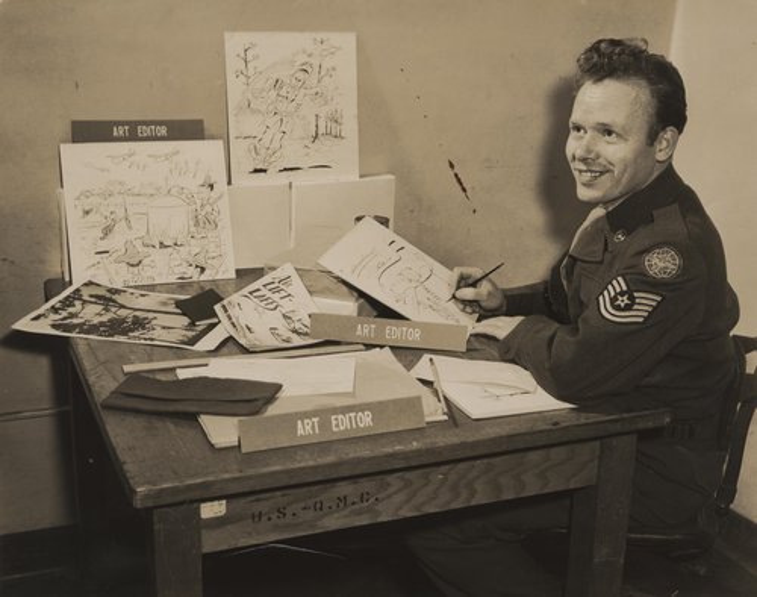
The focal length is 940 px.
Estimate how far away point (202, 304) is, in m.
1.966
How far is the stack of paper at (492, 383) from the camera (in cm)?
160.9
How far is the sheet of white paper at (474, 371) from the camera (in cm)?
168.0
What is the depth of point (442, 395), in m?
1.554
